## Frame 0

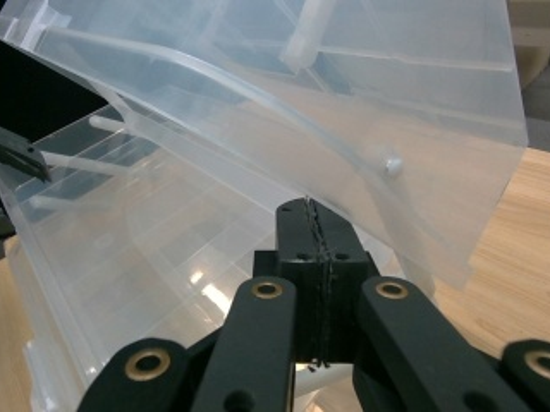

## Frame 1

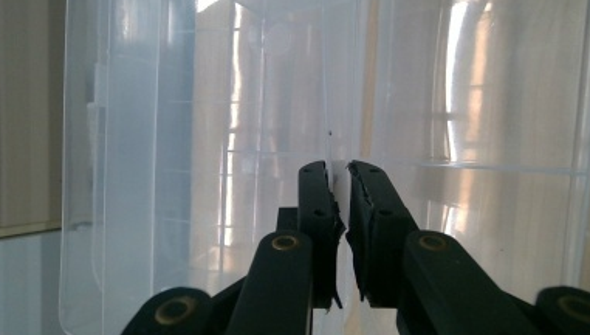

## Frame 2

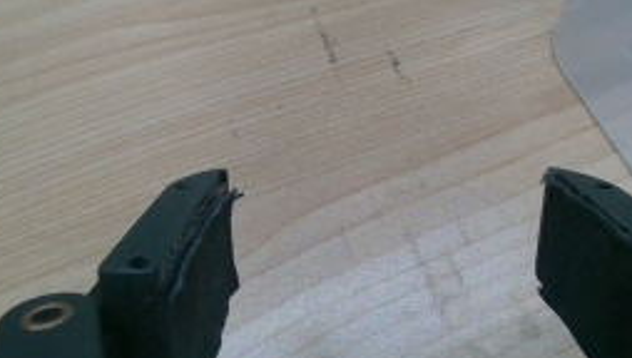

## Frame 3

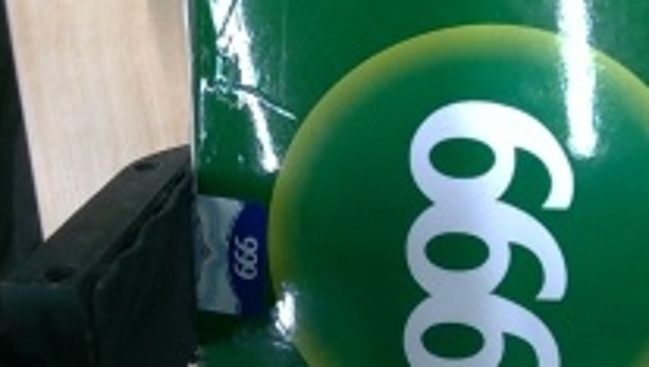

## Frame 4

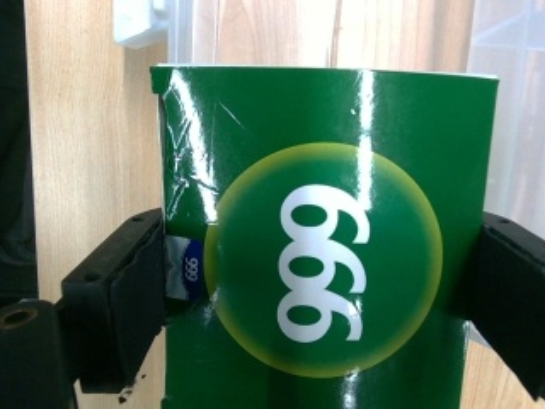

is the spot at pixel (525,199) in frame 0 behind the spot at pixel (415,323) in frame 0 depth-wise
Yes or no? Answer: Yes
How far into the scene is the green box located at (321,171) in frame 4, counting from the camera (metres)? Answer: 0.081 meters
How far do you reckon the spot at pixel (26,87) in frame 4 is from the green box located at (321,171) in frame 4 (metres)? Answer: 0.299 meters
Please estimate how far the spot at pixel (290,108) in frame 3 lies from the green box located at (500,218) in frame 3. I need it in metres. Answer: 0.029 meters
